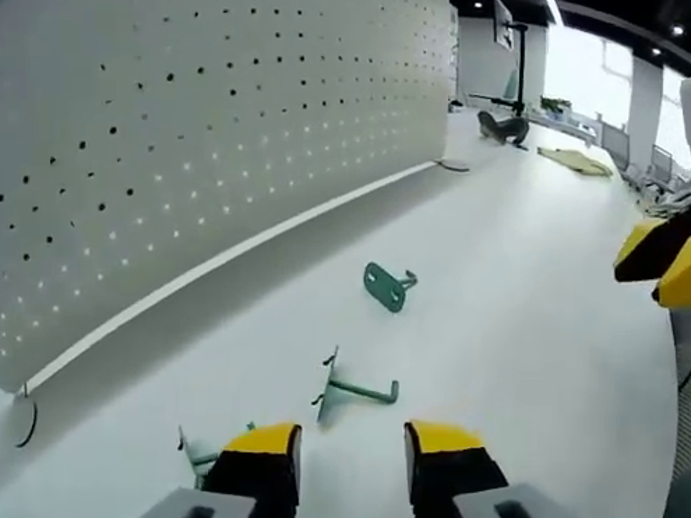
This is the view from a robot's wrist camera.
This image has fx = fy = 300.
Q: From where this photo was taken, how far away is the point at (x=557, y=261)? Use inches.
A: Its depth is about 10.0 inches.
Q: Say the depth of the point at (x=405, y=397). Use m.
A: The point at (x=405, y=397) sits about 0.152 metres away.
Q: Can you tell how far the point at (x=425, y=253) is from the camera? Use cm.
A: About 26.9 centimetres from the camera.
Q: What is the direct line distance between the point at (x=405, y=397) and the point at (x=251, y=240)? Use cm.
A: 21.9 centimetres or so.
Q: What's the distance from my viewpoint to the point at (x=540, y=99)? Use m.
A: 2.899 metres.
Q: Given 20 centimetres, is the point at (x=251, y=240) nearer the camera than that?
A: No
